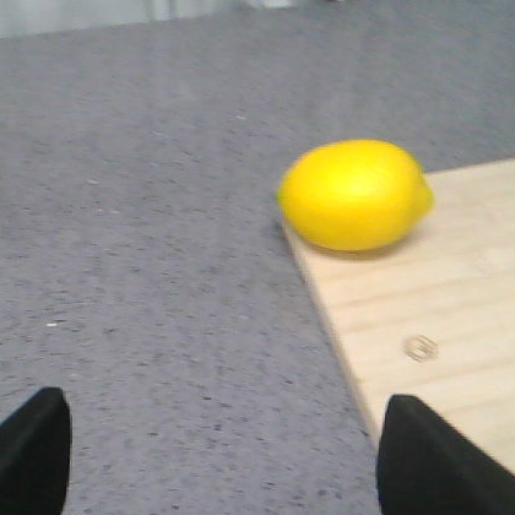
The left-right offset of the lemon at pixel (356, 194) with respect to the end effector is 7.3 cm right.
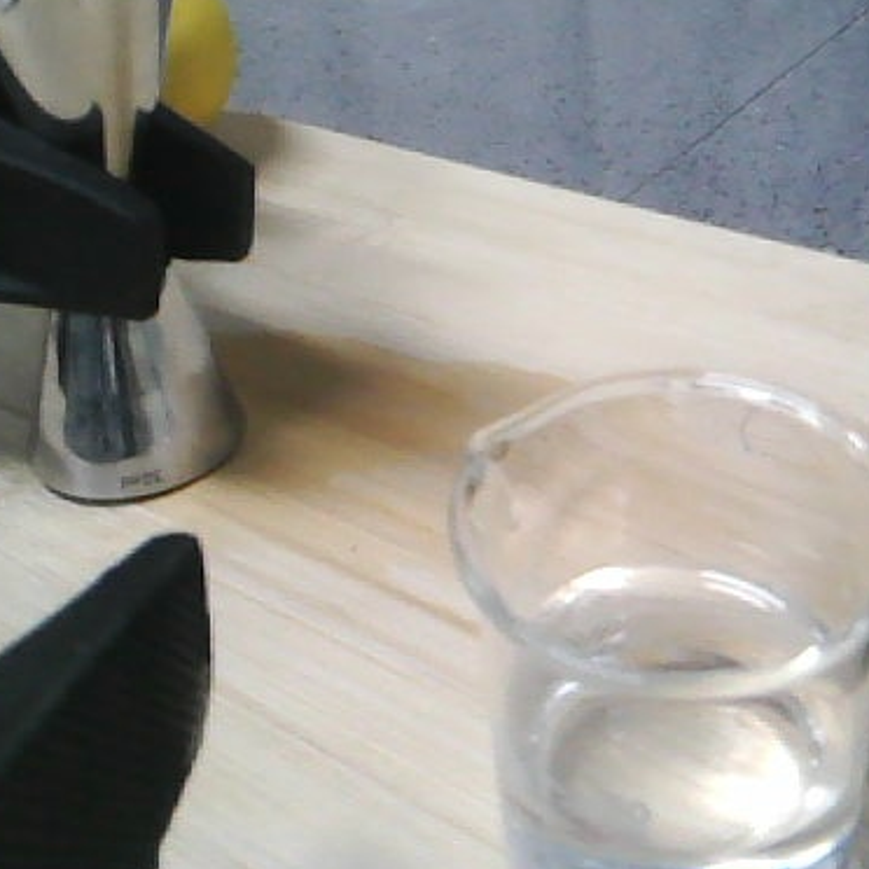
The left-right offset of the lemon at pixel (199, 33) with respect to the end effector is 10.3 cm left.
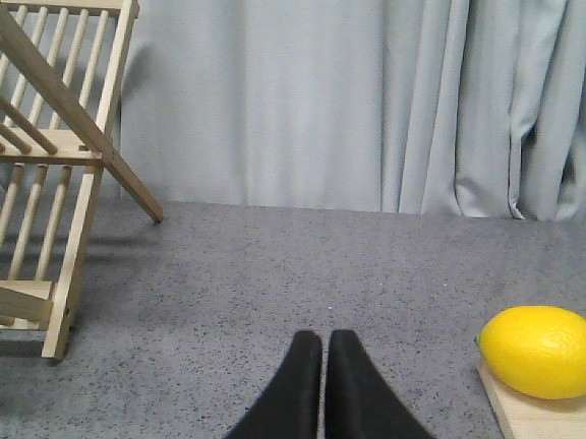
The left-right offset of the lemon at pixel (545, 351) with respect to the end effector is 15.4 cm right.
